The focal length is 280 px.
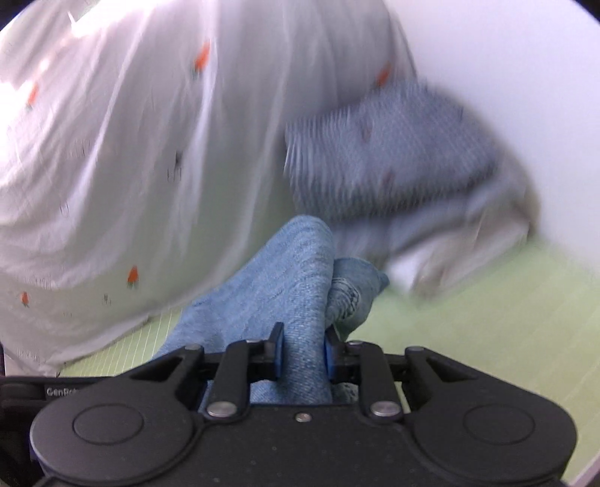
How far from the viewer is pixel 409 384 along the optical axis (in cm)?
7.9

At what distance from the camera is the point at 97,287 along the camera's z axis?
55.2cm

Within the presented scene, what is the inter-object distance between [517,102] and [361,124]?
242mm

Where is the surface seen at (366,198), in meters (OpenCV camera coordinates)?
(0.074, -0.083, 0.337)

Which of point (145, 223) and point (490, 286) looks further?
point (145, 223)

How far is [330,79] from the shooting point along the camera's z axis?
0.423 meters

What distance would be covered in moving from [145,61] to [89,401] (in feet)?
1.776

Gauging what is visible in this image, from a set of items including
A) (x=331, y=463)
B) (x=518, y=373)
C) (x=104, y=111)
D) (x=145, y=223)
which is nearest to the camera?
(x=331, y=463)

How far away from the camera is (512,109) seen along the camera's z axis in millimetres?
249

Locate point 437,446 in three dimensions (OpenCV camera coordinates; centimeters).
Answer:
(2.6, 3.6, 4.2)

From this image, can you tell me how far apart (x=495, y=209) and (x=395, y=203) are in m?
0.149

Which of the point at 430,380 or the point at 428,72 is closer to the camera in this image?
the point at 430,380

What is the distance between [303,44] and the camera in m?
0.372

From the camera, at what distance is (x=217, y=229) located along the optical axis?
1.820 feet

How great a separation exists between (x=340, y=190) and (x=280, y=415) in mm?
322

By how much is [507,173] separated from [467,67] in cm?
16.9

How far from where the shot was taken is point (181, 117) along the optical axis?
1.340ft

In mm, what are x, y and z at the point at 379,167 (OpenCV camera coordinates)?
(95, -128, 344)

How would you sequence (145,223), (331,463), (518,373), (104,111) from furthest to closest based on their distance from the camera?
(145,223) → (104,111) → (518,373) → (331,463)

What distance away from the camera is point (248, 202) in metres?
0.533

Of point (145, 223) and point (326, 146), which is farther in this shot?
point (145, 223)

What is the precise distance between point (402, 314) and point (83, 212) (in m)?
0.638

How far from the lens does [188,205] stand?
1.661 feet
